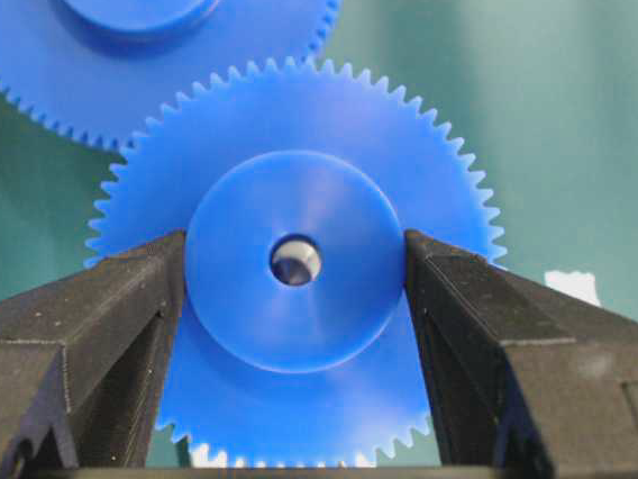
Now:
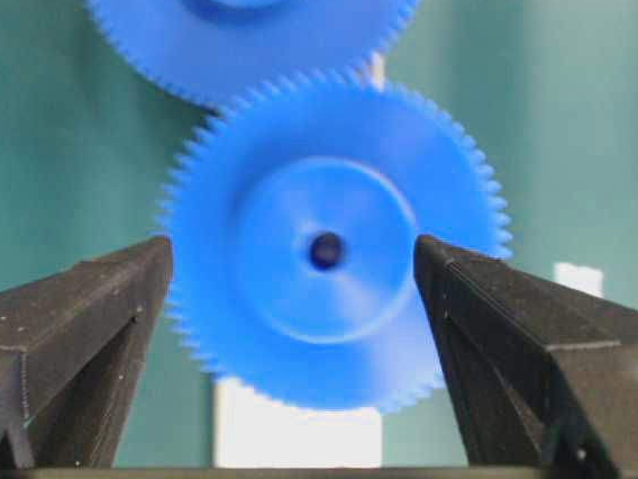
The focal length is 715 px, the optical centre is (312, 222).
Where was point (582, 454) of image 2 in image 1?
on the gripper
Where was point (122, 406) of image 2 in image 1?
on the gripper
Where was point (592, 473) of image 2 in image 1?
on the gripper
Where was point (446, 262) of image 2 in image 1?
on the gripper
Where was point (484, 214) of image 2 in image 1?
moved
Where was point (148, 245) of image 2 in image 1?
on the gripper
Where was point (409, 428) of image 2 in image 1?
hidden
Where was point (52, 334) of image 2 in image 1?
on the gripper
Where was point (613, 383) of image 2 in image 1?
on the gripper
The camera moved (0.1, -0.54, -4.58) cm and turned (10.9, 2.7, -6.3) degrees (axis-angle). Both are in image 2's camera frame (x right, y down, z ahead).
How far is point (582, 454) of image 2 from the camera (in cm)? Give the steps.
In image 1: it moves with the camera, so can't triangulate
Depth ≈ 8.6 cm
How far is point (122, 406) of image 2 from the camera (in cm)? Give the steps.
In image 1: it moves with the camera, so can't triangulate
Depth ≈ 13.6 cm
